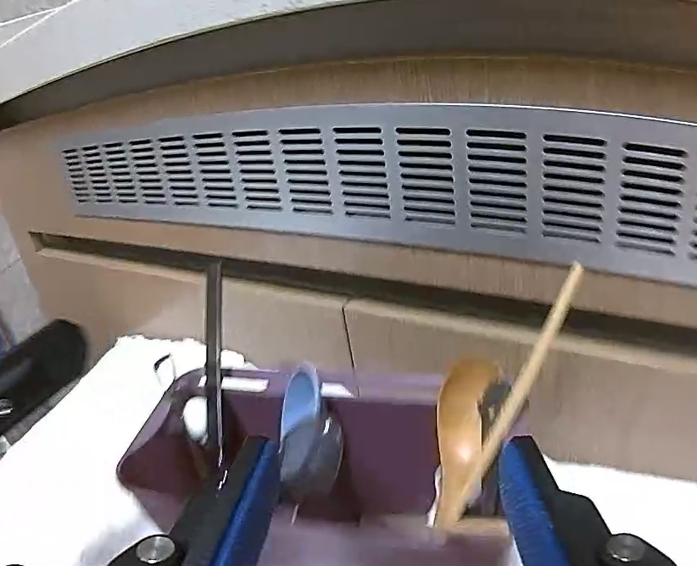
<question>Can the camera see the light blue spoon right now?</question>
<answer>yep</answer>
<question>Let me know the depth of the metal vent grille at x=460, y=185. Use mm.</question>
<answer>257 millimetres</answer>
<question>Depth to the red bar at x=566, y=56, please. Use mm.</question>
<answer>no red bar in this image</answer>
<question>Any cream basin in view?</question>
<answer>nope</answer>
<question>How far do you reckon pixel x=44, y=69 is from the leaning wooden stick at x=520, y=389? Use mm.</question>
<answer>408 millimetres</answer>
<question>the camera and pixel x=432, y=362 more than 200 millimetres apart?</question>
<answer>yep</answer>
